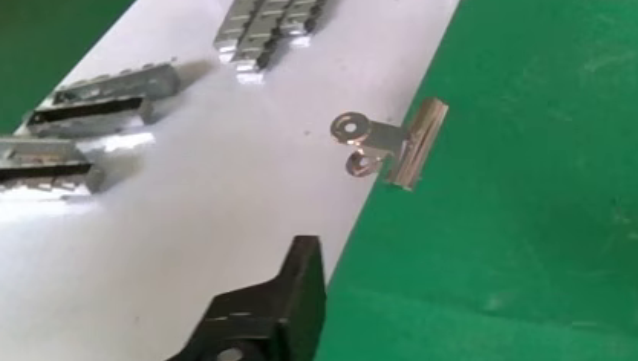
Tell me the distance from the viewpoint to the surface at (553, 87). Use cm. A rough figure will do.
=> 43 centimeters
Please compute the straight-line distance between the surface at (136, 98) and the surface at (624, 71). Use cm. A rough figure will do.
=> 51 centimeters
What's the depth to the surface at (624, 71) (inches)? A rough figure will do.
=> 17 inches
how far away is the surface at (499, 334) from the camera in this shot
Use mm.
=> 334 millimeters
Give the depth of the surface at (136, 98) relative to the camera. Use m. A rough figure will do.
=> 0.76 meters
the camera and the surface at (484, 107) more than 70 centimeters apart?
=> no
